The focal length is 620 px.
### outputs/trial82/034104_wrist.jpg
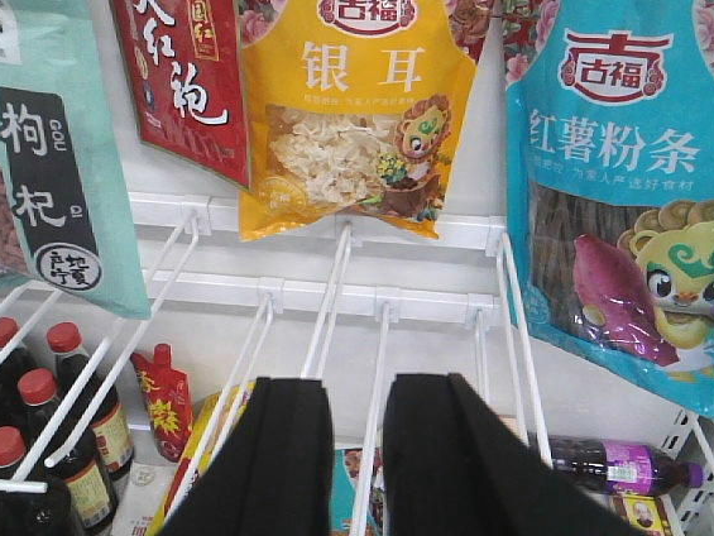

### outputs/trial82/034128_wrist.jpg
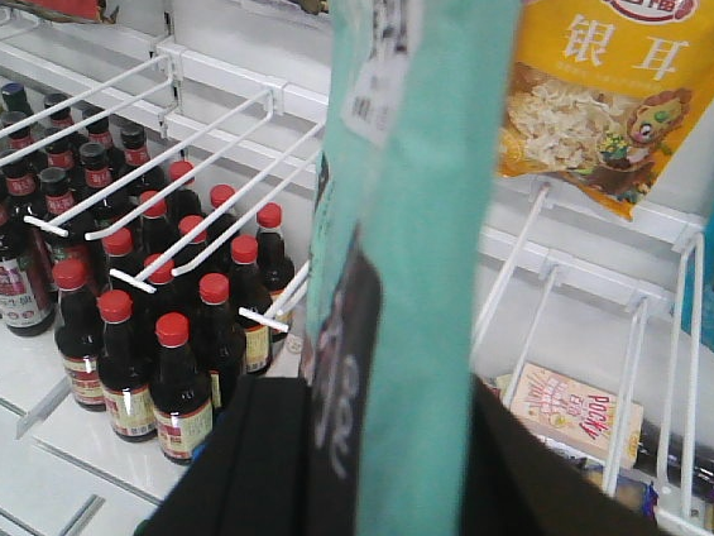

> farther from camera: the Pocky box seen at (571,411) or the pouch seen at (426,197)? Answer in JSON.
{"answer": "Pocky box"}
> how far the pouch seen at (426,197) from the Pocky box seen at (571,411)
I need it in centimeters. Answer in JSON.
{"answer_cm": 76.5}
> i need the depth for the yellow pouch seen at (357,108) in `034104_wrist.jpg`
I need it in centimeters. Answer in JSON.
{"answer_cm": 45.7}
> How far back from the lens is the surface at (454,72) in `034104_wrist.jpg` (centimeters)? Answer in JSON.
{"answer_cm": 46.2}
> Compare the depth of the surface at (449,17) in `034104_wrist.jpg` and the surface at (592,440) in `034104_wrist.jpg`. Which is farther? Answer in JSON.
{"answer": "surface at (592,440) in `034104_wrist.jpg`"}
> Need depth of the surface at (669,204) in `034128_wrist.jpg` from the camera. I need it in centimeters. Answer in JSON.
{"answer_cm": 59.5}
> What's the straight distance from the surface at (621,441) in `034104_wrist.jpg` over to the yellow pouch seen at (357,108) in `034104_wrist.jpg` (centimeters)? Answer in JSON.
{"answer_cm": 55.4}
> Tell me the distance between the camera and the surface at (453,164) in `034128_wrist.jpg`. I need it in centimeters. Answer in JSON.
{"answer_cm": 6.8}
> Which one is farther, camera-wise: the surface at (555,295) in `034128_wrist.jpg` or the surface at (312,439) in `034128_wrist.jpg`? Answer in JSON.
{"answer": "surface at (555,295) in `034128_wrist.jpg`"}
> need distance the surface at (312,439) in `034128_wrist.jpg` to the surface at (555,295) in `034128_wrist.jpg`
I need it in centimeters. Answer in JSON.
{"answer_cm": 68.3}
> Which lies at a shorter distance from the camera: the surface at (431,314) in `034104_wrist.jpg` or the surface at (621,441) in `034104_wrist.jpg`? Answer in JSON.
{"answer": "surface at (431,314) in `034104_wrist.jpg`"}
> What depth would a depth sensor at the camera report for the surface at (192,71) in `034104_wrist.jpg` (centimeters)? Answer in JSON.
{"answer_cm": 45.7}
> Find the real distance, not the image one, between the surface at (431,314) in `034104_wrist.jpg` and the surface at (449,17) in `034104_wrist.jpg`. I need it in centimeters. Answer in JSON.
{"answer_cm": 30.1}
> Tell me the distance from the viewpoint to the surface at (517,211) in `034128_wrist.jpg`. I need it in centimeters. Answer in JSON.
{"answer_cm": 67.5}
